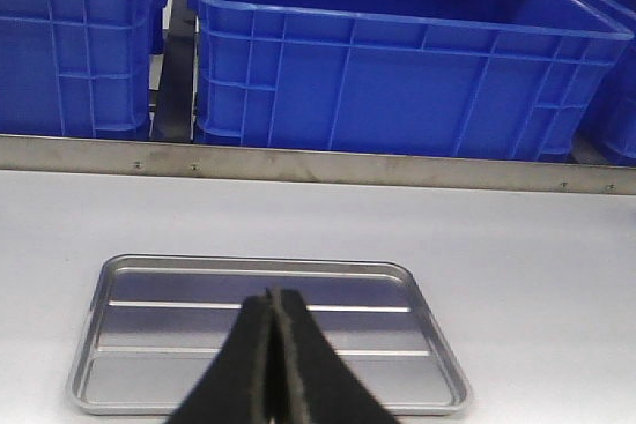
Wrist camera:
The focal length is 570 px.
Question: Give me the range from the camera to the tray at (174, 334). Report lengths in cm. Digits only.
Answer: 37.4

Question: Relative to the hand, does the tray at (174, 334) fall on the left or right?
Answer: left

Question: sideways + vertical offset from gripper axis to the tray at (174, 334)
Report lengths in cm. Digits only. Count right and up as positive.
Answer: (-6.2, -15.5)

